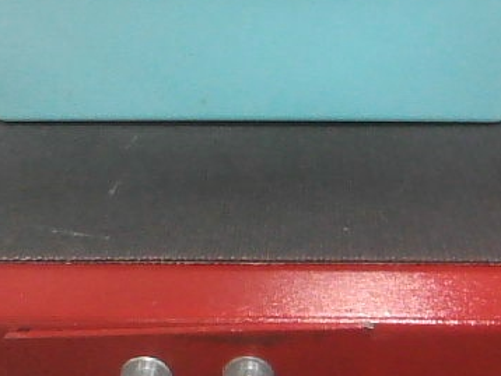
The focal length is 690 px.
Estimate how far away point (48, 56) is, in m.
0.379
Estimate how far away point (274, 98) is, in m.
0.388
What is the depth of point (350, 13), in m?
0.364
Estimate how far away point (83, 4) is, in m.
0.365
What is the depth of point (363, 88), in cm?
38.2
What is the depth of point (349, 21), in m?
0.367
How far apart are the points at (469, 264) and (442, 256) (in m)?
0.011
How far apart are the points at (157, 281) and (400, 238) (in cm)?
10.4
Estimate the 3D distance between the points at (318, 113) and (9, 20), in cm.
17.6
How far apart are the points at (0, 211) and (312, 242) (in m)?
0.148
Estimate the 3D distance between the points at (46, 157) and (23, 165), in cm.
1.4
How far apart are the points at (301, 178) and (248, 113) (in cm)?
6.2
